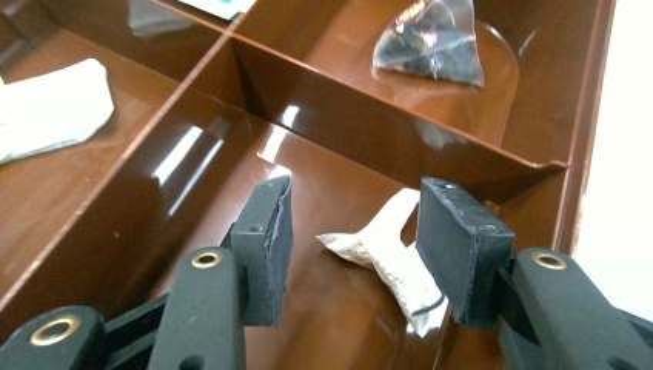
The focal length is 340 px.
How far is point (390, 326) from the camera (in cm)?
13.3
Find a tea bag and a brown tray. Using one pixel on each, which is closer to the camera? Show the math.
Tea bag: at (427, 42), depth ≈ 16.5 cm
Brown tray: at (259, 85), depth ≈ 14.0 cm
Compare the depths: 14.0 < 16.5
Closer to the camera: brown tray
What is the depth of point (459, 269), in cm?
7.6
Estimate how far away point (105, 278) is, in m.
0.116
